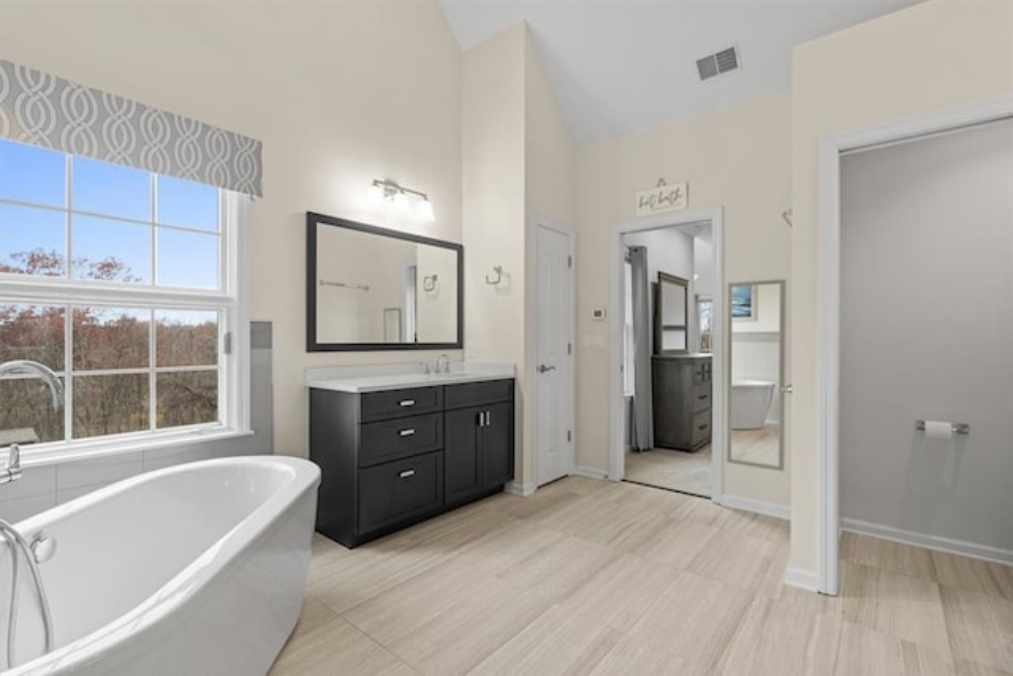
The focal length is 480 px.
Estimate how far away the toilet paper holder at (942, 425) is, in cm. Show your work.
Endpoints: (915, 425), (970, 429)
Real size ≈ 30.3 cm
Apparent size = √((970 - 915)² + (429 - 425)²) = 55 px
Depth = focal length · real size / apparent size = 480 · 30.3 / 55 = 264.4 cm
